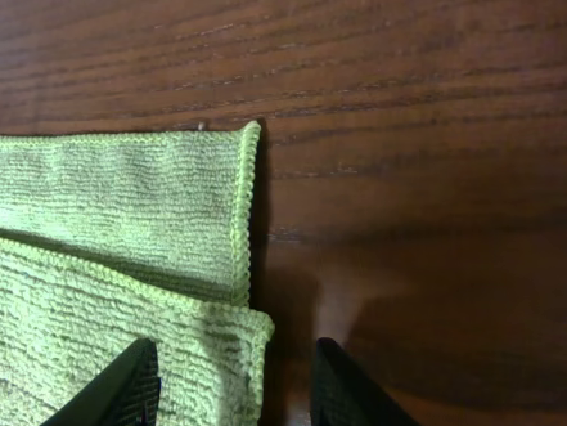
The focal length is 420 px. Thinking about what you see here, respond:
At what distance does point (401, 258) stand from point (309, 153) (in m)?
0.04

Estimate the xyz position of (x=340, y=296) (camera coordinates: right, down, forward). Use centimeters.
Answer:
(1.4, 2.1, 10.8)

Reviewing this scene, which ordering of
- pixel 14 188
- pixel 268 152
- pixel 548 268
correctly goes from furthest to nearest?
pixel 14 188, pixel 268 152, pixel 548 268

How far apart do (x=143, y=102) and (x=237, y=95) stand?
0.113ft

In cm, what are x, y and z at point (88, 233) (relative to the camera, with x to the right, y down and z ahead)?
(-6.3, 0.7, 12.8)

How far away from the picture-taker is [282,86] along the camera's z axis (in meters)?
0.12

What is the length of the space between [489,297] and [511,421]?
2.6cm

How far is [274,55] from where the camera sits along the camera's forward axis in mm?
122

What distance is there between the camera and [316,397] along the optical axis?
0.287 ft

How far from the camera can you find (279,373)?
0.11 meters

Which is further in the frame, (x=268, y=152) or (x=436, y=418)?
(x=268, y=152)

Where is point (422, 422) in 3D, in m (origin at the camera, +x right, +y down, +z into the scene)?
(0.031, 0.048, 0.099)

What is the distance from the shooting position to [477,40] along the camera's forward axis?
10.6 cm

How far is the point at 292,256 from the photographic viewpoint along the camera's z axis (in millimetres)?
113

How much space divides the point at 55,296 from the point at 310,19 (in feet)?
0.38

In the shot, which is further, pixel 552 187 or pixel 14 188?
pixel 14 188

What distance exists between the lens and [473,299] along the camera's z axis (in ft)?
0.33

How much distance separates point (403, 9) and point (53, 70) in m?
0.12

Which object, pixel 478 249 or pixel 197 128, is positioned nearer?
pixel 478 249

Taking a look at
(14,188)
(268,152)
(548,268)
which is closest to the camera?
(548,268)

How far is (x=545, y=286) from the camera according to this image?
96 mm

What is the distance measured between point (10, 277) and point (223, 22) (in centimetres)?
11.1

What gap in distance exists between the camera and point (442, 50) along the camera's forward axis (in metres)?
0.11
